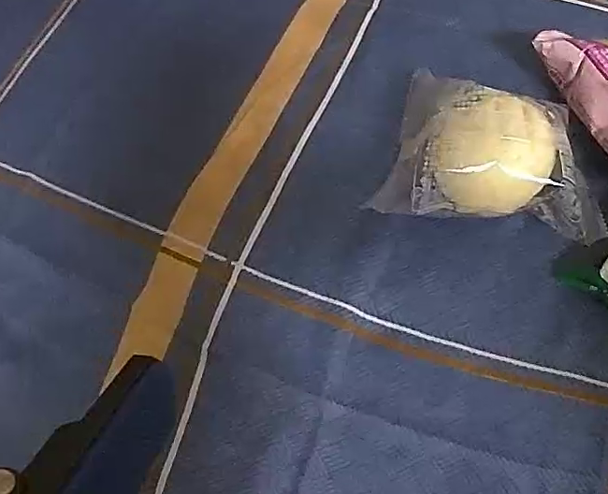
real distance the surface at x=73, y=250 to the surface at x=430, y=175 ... 20 centimetres.
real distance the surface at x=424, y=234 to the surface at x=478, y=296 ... 4 centimetres.
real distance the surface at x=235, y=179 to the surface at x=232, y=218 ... 2 centimetres.
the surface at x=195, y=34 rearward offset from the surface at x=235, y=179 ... 5 centimetres.
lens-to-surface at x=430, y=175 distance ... 23 centimetres.
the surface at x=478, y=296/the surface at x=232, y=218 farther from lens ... The surface at x=232, y=218.
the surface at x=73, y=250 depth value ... 30 centimetres.
